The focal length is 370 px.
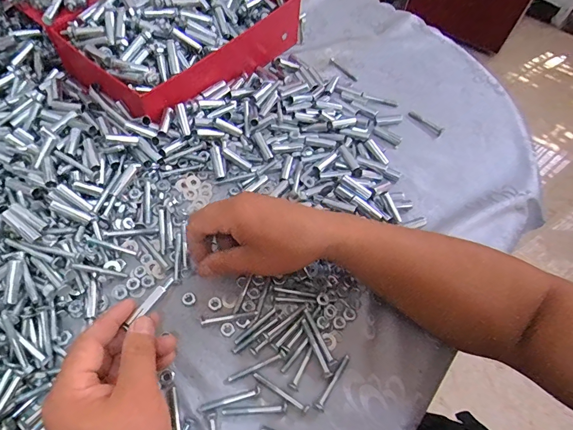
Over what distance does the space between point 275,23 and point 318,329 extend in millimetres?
439

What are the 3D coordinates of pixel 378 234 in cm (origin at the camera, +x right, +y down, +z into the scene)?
(8.3, 1.8, 33.9)

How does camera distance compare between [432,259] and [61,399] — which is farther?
[432,259]

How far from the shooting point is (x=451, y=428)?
49.8 cm

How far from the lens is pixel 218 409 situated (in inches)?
12.56

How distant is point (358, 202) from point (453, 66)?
330 millimetres

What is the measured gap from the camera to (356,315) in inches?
14.79

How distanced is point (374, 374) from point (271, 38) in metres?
0.472

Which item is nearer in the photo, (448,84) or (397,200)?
(397,200)

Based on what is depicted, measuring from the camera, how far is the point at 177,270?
379 mm

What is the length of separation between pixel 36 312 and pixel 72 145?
0.607ft

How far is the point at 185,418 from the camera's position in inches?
12.29

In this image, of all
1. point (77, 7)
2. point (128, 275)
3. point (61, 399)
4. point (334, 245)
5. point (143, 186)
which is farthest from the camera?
point (77, 7)

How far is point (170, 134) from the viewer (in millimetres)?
448

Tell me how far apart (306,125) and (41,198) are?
0.325 meters

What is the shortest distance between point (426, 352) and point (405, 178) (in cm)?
21.2

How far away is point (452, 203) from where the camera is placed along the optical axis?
1.524 feet

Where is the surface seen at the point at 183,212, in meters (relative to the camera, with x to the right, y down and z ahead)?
(-0.117, -0.003, 0.415)

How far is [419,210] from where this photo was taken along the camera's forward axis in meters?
0.454

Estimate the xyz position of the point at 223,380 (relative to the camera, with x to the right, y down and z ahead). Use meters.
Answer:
(-0.057, 0.150, 0.333)

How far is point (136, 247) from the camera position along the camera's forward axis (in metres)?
0.393

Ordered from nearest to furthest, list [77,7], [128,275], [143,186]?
1. [128,275]
2. [143,186]
3. [77,7]

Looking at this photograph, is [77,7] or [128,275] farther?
[77,7]
